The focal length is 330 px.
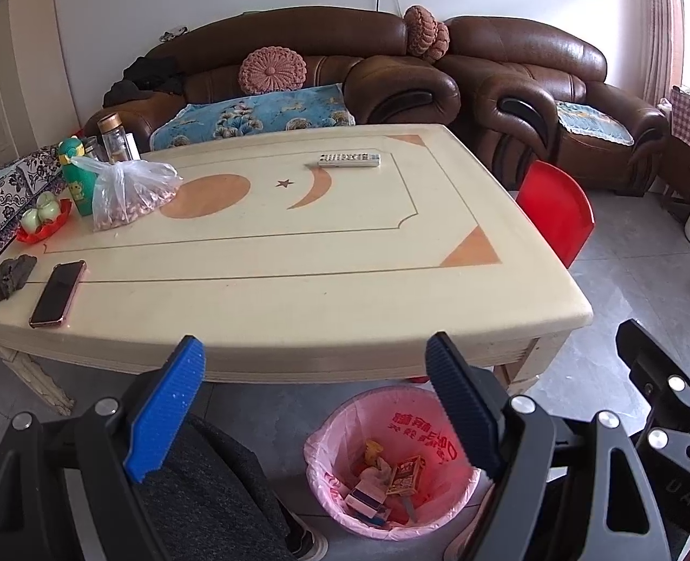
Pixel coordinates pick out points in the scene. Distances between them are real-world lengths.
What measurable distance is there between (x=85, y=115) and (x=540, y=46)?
3500 mm

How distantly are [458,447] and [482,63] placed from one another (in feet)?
5.801

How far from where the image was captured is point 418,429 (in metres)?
0.578

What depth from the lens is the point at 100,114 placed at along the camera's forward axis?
120.6 cm

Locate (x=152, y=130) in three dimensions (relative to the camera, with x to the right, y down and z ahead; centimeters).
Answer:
(-94.0, -72.7, 131.3)

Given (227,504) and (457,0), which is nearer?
(227,504)

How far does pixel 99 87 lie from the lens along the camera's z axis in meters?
1.740

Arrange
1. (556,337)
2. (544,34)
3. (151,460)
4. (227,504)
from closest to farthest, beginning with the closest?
1. (151,460)
2. (227,504)
3. (556,337)
4. (544,34)

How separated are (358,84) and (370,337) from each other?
1.241 meters

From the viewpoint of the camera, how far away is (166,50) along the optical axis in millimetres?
1489

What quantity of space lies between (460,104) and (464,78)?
0.269 metres

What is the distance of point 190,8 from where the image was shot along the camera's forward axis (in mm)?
1459

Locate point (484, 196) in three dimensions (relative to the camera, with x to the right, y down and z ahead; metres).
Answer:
(0.278, -0.159, 0.603)

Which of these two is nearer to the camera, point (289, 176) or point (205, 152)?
point (289, 176)

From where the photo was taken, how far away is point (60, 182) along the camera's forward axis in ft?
4.417

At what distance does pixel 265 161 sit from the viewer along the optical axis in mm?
767

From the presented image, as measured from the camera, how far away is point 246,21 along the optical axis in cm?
146.4

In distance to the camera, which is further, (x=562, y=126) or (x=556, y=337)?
(x=562, y=126)

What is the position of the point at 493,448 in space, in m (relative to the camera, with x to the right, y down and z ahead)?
(0.041, 0.047, 0.077)

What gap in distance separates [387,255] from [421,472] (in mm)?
429

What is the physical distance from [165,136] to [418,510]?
1663 mm

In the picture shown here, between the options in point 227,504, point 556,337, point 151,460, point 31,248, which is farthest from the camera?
point 31,248

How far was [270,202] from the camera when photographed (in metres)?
0.612
